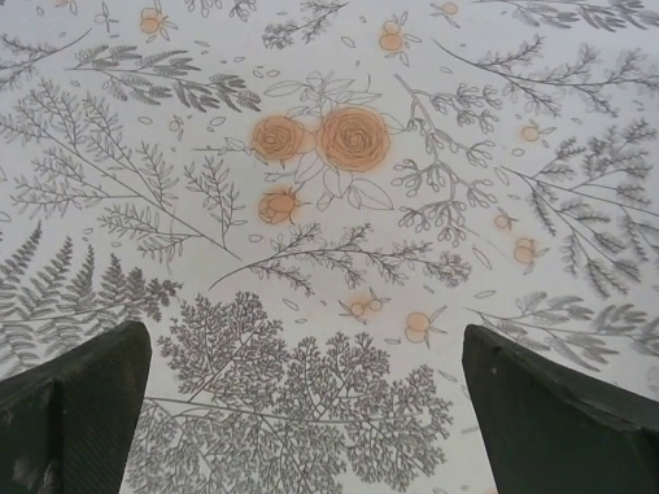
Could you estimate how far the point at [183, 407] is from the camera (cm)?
23.6 centimeters
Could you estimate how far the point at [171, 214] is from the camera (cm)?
26.3 centimeters
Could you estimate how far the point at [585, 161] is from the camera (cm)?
28.4 centimeters
